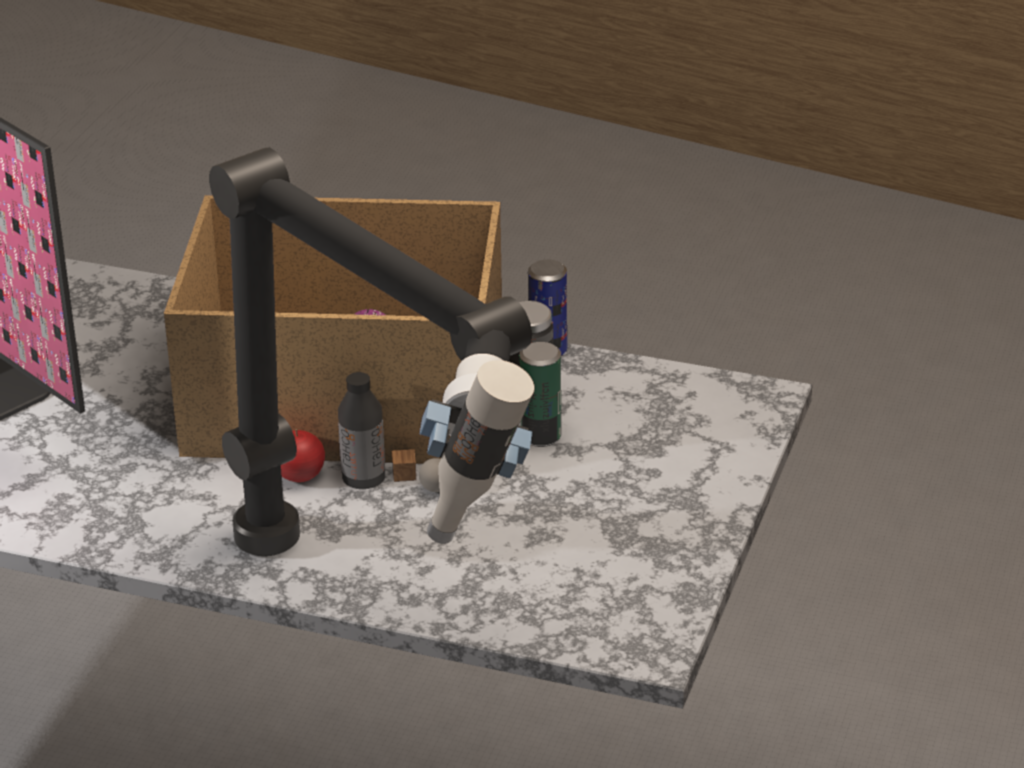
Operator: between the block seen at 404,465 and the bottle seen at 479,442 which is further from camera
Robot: the block
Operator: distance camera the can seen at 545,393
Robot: ~3.2 m
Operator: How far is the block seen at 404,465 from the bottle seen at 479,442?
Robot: ~0.6 m
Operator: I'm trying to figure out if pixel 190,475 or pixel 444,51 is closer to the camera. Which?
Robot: pixel 190,475
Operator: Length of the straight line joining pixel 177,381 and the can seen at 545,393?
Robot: ~0.5 m
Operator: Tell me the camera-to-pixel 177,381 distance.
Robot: ~3.2 m
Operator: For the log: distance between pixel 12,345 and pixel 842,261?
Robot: ~2.6 m
